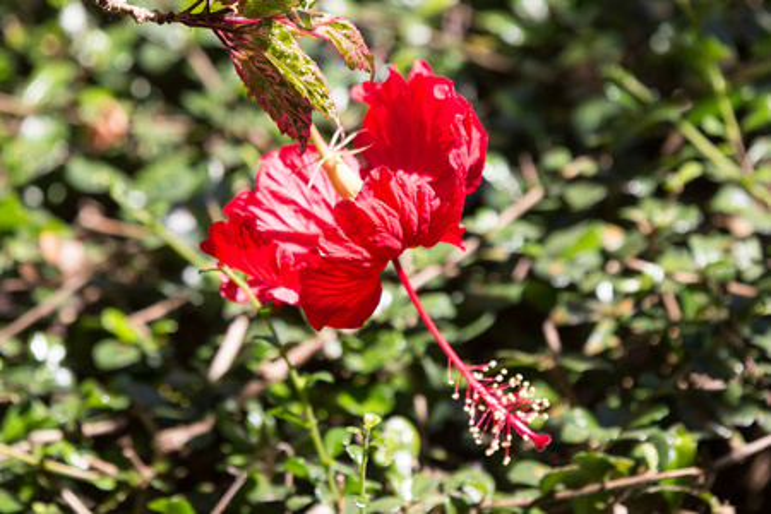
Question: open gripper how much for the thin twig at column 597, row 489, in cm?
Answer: 0.3 cm.

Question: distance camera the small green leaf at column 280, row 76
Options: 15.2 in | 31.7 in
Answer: 15.2 in

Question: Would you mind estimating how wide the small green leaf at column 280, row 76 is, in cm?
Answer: 2.1 cm.

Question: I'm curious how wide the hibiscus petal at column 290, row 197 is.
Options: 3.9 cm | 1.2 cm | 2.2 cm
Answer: 3.9 cm

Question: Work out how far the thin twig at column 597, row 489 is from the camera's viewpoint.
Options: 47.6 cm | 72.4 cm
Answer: 47.6 cm

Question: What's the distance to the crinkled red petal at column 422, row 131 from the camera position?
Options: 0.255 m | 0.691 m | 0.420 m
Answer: 0.420 m

